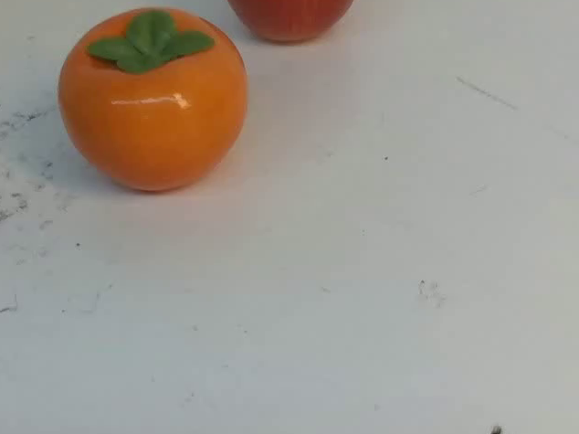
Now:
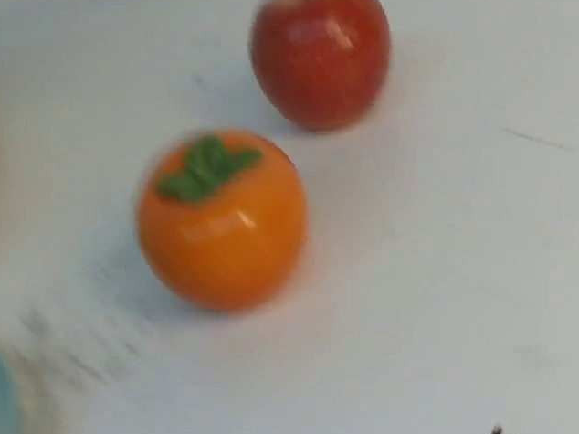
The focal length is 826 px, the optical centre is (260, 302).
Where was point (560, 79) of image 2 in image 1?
[517, 49]
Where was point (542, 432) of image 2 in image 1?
[430, 376]
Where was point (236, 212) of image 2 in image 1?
[172, 92]
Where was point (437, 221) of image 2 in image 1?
[370, 155]
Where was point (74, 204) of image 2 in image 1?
out of view
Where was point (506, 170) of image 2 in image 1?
[447, 122]
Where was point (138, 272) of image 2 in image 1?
[48, 134]
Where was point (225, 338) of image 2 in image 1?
[128, 220]
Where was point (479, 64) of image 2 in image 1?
[443, 15]
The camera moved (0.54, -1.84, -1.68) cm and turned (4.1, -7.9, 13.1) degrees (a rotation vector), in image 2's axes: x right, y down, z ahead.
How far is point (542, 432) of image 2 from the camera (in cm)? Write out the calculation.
Same point in image 1: (430, 376)
Lens distortion: small
With the camera's turn undone = (430, 376) rotated by (-4.1, 7.9, -13.1) degrees = (574, 384)
Disparity in y = 384 - 432 = -48 px
Pixels from centre = 384 - 302 = 82 px
Depth = (focal length * move down - pixels from centre * move ahead) / disparity = (826 * (-1.84) - 82 * (-1.68)) / (-48) = (-1519.84 - (-137.76)) / (-48) = -1382.08 / (-48) = 28.8 cm
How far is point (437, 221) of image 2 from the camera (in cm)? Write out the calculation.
Same point in image 1: (370, 155)
Lens distortion: small
With the camera's turn undone = (370, 155) rotated by (-4.1, 7.9, -13.1) degrees = (455, 178)
Disparity in y = 178 - 221 = -43 px
Pixels from centre = 178 - 302 = -124 px
Depth = (focal length * move down - pixels from centre * move ahead) / disparity = (826 * (-1.84) - (-124) * (-1.68)) / (-43) = (-1519.84 - 208.32) / (-43) = -1728.16 / (-43) = 40.2 cm
